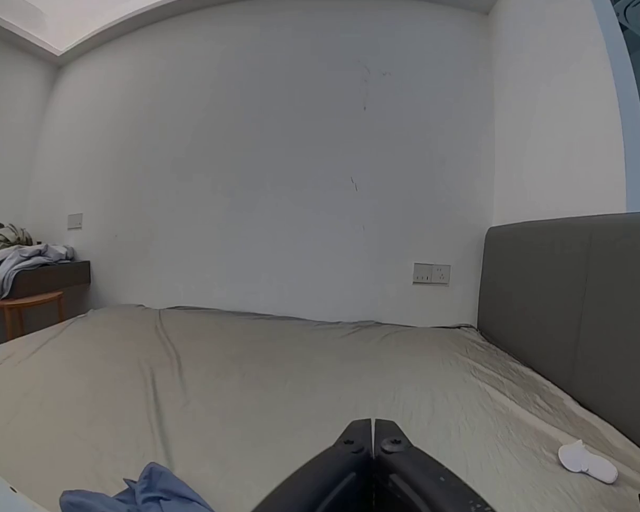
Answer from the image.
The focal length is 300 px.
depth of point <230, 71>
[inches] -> 56 in
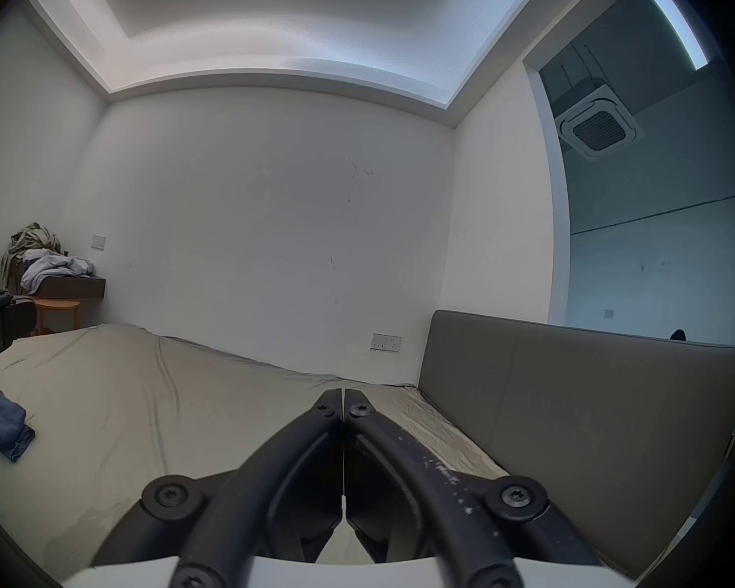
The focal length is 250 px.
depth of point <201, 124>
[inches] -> 47 in
